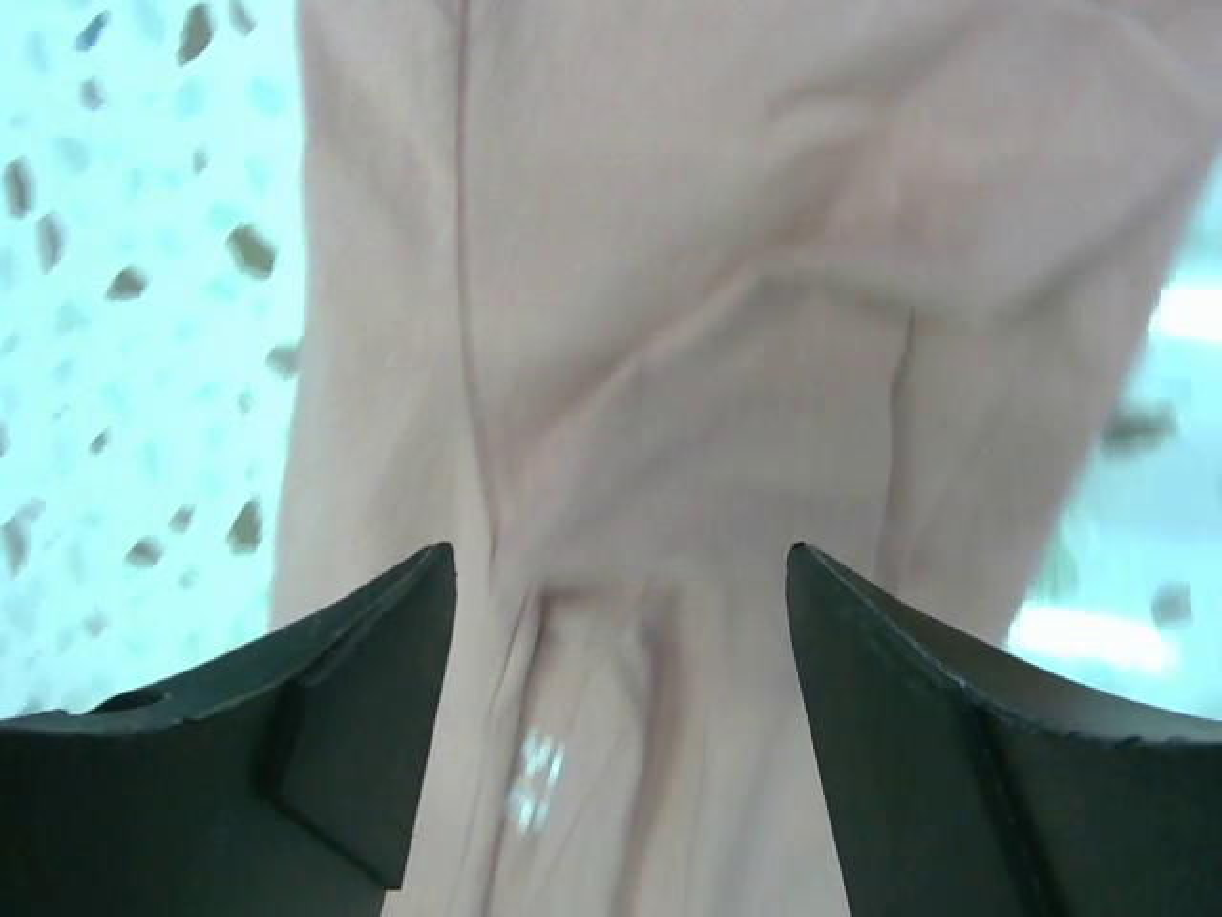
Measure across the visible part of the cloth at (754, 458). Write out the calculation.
Real size ≈ 26.4 cm
Endpoints: (291, 458), (1081, 458)
Size in pixels = 1081 - 291 = 790 px
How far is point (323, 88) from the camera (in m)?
0.25
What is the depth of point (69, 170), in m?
0.29
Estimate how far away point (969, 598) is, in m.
0.21
